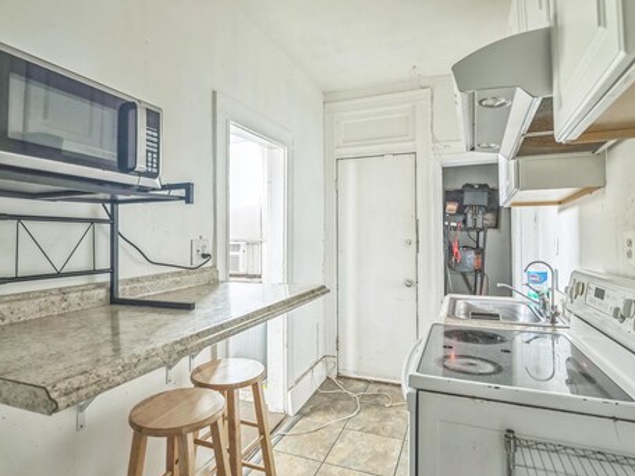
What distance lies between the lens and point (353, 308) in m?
3.64

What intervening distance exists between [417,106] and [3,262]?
315 cm

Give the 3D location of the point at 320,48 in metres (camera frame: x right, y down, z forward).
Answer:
(0.02, -1.41, 2.80)

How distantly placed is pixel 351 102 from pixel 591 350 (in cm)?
282

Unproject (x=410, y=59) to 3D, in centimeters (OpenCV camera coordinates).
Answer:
(72, -141, 298)

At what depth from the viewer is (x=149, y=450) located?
1594 millimetres

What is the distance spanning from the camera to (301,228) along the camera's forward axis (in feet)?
10.3

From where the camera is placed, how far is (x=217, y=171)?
204 cm

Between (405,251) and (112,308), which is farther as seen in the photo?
(405,251)

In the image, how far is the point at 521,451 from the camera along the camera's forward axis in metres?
1.15

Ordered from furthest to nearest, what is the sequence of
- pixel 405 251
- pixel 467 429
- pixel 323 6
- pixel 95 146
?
pixel 405 251 → pixel 323 6 → pixel 467 429 → pixel 95 146

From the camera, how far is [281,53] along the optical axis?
2826mm

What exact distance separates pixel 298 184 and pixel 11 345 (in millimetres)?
2427

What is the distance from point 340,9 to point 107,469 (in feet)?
8.45

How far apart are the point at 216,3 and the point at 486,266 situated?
4359 millimetres

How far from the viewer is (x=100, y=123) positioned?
100 centimetres

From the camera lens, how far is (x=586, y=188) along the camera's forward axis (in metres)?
1.64

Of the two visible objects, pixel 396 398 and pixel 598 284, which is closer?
pixel 598 284

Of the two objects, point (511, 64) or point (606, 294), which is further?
point (606, 294)

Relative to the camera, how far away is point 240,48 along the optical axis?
229cm

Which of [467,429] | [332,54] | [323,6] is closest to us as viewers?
[467,429]

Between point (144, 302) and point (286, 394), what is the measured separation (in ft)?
6.12

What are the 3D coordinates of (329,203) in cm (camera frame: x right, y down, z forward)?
(11, -33, 367)
